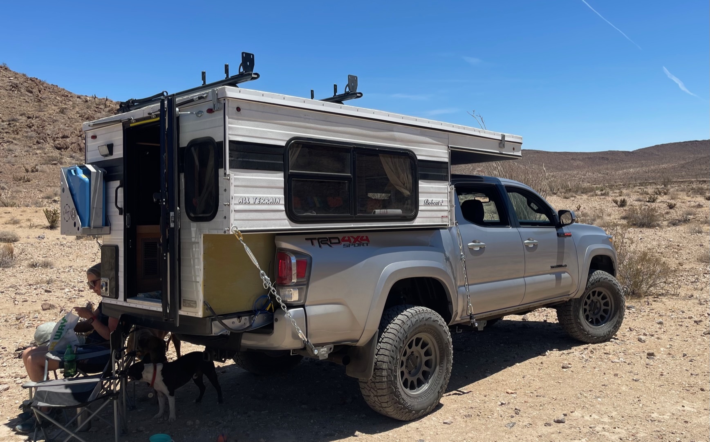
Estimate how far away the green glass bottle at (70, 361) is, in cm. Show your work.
Opposite edges: (69, 344), (70, 377)
Physical size: about 27.4 cm
Size in pixels = sqrt((70 - 69)^2 + (377 - 344)^2) = 33 px
Focal length: about 580 px
Depth = focal length * physical size / size in pixels = 580 * 27.4 / 33 = 481.6 cm
